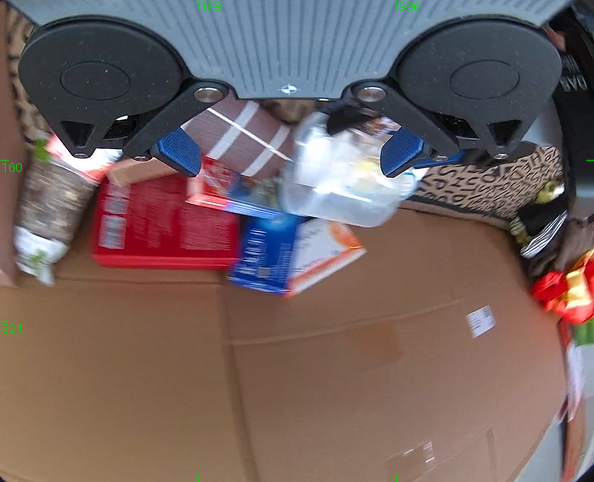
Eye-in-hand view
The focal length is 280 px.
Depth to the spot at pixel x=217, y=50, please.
approximately 1.7 in

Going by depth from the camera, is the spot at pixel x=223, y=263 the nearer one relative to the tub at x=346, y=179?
nope

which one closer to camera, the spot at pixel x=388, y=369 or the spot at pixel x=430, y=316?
the spot at pixel x=388, y=369

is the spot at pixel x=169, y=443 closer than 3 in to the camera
nope

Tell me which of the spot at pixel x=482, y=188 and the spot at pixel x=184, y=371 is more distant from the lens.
the spot at pixel x=482, y=188

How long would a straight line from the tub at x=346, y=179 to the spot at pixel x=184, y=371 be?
approximately 8.5 in

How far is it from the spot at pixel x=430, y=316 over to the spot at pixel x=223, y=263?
approximately 11.2 in

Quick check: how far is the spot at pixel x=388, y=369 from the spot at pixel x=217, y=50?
approximately 13.0 in

